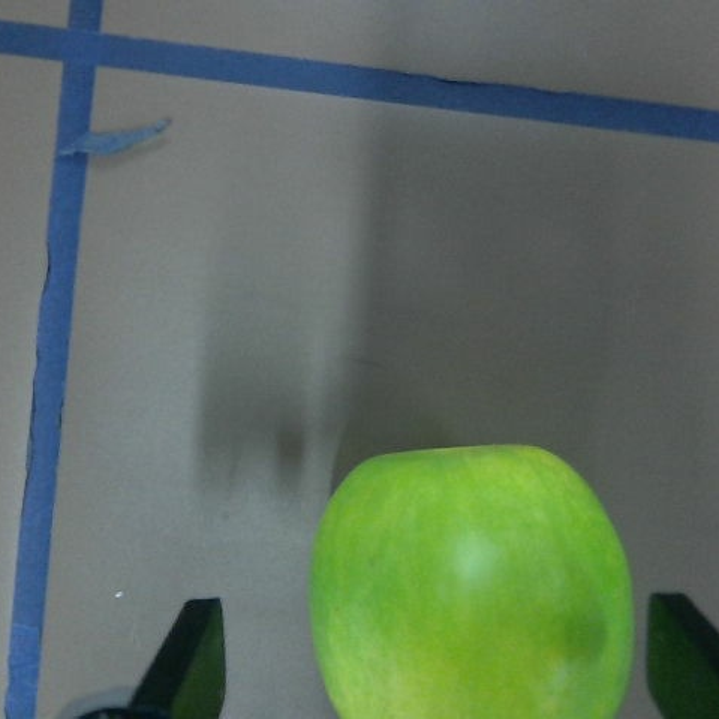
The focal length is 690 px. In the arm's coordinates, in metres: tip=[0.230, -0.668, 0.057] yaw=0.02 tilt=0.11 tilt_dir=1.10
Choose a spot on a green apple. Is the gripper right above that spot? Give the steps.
Green apple: at (471, 595)
Spot straight below the gripper: (430, 611)
Offset right in the image: about 0.007 m
Offset up in the image: about 0.009 m
Image right, in the arm's axes = (cos(yaw), sin(yaw)) = (cos(0.02), sin(0.02)) = (1.000, 0.020)
Image up, in the arm's axes = (-sin(yaw), cos(yaw)) = (-0.020, 1.000)
Move = offset right * image right + offset up * image up = 0.007 * (1.000, 0.020) + 0.009 * (-0.020, 1.000) = (0.007, 0.009) m
Target = tip + move = (0.230, -0.668) + (0.007, 0.009) = (0.237, -0.659) m
Length of the move = sqrt(0.007^2 + 0.009^2) = 0.011 m
Lined up (within 0.02 m)? 0.011 < 0.02, so yes
